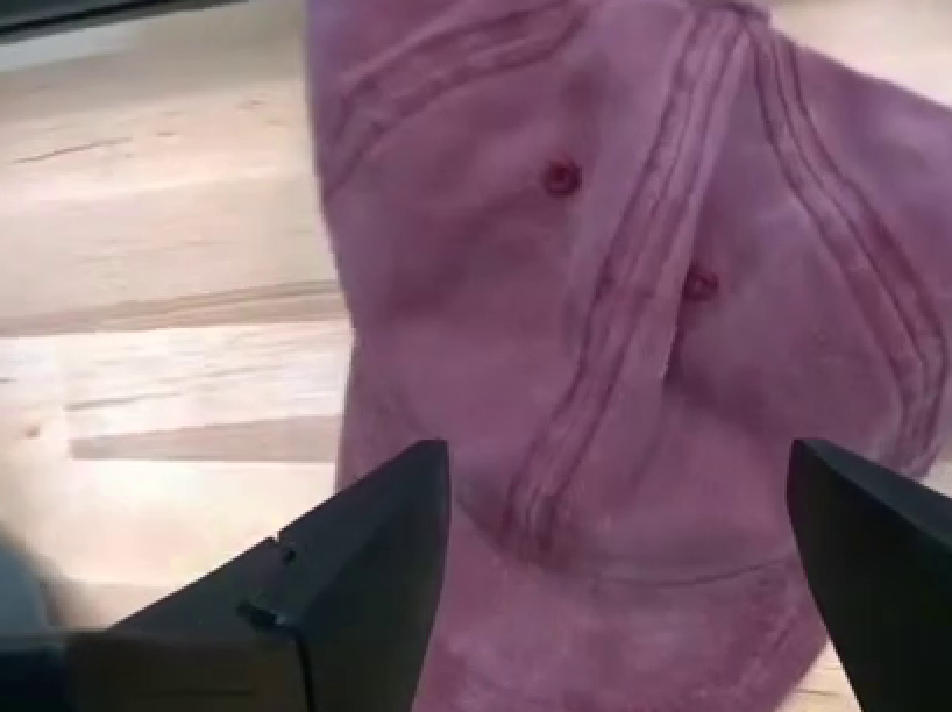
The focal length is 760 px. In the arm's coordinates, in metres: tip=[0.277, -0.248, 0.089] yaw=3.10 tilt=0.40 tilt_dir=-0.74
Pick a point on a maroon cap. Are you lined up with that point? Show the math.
Maroon cap: at (708, 268)
Spot straight below the gripper: (689, 402)
Offset right in the picture ≈ 0.004 m
Offset up in the picture ≈ 0.028 m
Picture right, in the arm's axes = (cos(yaw), sin(yaw)) = (cos(3.10), sin(3.10)) = (-0.999, 0.042)
Picture up, in the arm's axes = (-sin(yaw), cos(yaw)) = (-0.042, -0.999)
Move = offset right × picture right + offset up × picture up = 0.004 × (-0.999, 0.042) + 0.028 × (-0.042, -0.999) = (-0.005, -0.028) m
Goal = tip + move = (0.277, -0.248) + (-0.005, -0.028) = (0.272, -0.276) m
Distance to move = √((-0.005)² + (-0.028)²) = 0.028 m
Lined up (within 0.02 m)? 0.028 ≥ 0.02, so no
